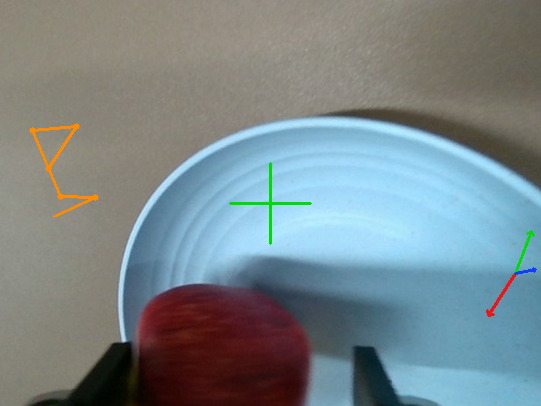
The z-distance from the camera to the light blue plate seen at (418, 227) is 15.2 cm.
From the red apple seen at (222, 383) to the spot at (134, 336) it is 7.4 cm.
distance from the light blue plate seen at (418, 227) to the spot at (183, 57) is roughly 11.3 cm
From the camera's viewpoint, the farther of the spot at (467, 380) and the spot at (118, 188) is the spot at (118, 188).
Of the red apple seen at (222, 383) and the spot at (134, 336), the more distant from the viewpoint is the spot at (134, 336).
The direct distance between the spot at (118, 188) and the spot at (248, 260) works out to 7.8 cm.
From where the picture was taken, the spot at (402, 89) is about 15.0 cm away.
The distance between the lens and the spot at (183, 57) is 18.2 cm.
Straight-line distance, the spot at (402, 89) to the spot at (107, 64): 12.9 cm.
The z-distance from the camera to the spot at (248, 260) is 18.8 cm.
